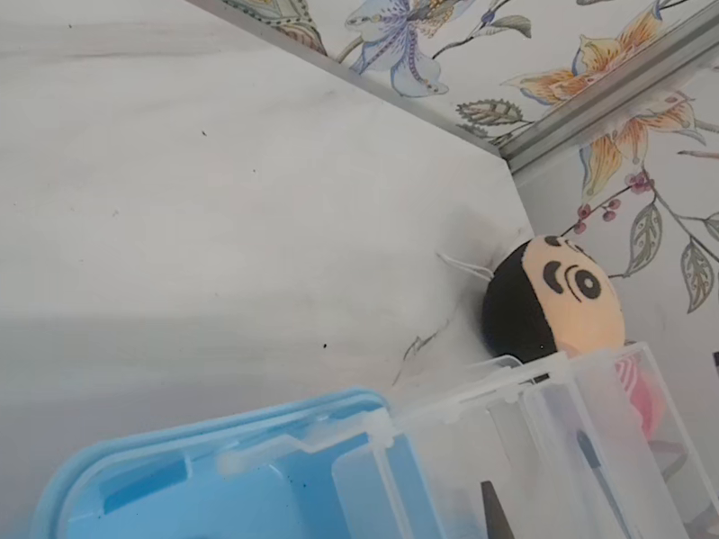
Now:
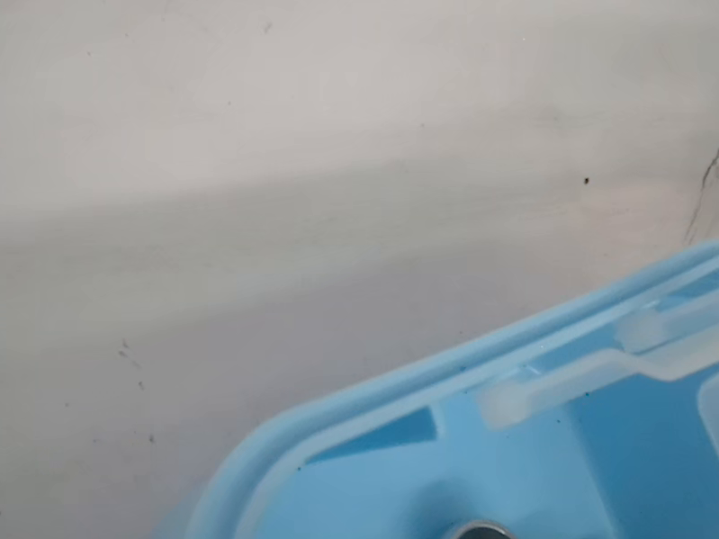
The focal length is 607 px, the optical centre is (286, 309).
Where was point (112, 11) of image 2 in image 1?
[7, 188]
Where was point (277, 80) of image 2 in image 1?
[117, 251]
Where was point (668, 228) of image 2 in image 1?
[377, 385]
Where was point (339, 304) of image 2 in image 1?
[142, 407]
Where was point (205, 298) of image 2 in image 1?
[47, 391]
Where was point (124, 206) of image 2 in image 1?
out of view
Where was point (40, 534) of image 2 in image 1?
out of view
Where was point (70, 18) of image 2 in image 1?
out of view
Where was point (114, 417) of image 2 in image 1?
out of view
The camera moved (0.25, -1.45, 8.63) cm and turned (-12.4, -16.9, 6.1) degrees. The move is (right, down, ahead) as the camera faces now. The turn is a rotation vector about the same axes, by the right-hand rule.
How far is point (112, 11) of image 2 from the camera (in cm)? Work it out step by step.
In image 1: (7, 188)
Lens distortion: small, but non-square pixels can throw off triangulation
Estimated depth: about 17.2 cm
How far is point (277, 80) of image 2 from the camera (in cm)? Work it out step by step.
In image 1: (117, 251)
Lens distortion: small, but non-square pixels can throw off triangulation
Estimated depth: about 18.8 cm
